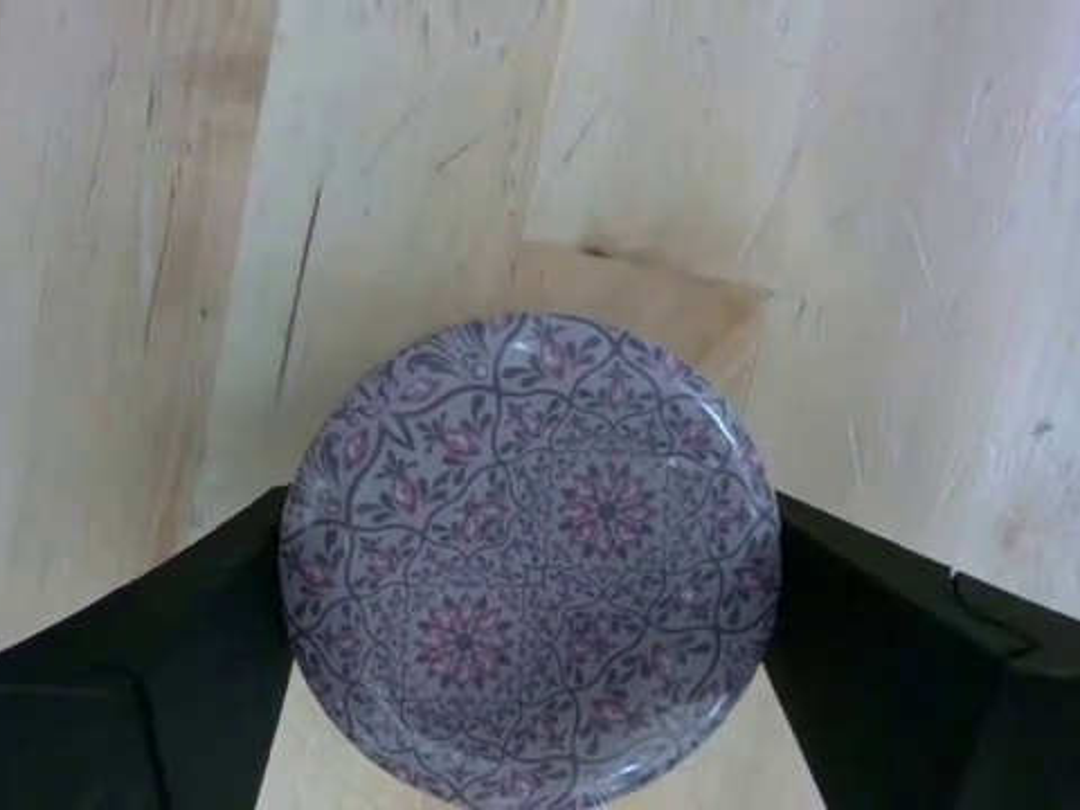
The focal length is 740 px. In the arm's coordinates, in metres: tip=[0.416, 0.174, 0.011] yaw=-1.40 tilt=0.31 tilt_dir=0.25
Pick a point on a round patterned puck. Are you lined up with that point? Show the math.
Round patterned puck: pixel (529, 552)
Where the gripper would land: (537, 530)
Gap right in the picture ≈ -0.003 m
Gap up in the picture ≈ 0.002 m
Picture right, in the arm's axes = (cos(yaw), sin(yaw)) = (cos(-1.40), sin(-1.40)) = (0.170, -0.985)
Picture up, in the arm's axes = (-sin(yaw), cos(yaw)) = (0.985, 0.170)
Move = gap right · picture right + gap up · picture up = -0.003 · (0.170, -0.985) + 0.002 · (0.985, 0.170) = (0.001, 0.003) m
Target = tip + move = (0.416, 0.174) + (0.001, 0.003) = (0.417, 0.177) m
Distance to move = √(0.001² + 0.003²) = 0.003 m
Lined up (within 0.02 m)? 0.003 < 0.02, so yes
